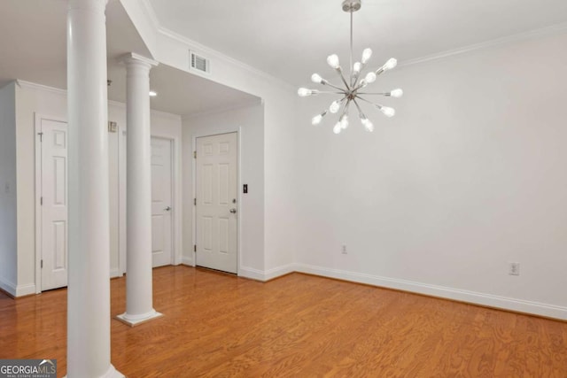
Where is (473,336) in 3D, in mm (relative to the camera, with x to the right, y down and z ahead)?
(1601, 1247, 2713)

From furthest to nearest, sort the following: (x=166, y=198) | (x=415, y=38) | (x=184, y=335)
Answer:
(x=166, y=198) → (x=415, y=38) → (x=184, y=335)

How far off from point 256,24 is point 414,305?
326 centimetres

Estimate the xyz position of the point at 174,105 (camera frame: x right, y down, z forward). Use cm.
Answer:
(-156, -120, 464)

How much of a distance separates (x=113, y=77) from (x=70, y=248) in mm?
2231

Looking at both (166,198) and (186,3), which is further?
(166,198)

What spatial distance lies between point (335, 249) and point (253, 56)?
270cm

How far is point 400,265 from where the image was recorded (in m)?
3.94

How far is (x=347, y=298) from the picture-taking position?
3.67 m

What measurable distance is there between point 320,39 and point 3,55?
2.96 meters

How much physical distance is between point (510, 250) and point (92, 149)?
12.5 feet

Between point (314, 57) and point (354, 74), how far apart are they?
1.35m

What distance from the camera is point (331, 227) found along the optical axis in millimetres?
4500

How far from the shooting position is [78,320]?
1.88 m

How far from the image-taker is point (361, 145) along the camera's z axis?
4207 mm

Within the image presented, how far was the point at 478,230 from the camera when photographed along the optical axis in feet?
11.3

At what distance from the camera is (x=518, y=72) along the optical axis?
324 centimetres

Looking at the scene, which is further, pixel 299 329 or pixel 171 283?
pixel 171 283

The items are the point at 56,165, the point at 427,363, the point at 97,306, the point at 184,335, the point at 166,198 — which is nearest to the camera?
the point at 97,306

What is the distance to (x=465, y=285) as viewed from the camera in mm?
3512

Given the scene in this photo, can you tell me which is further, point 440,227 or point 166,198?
point 166,198

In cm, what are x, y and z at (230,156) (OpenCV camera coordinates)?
(-78, -48, 475)

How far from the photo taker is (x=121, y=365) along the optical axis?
227 centimetres
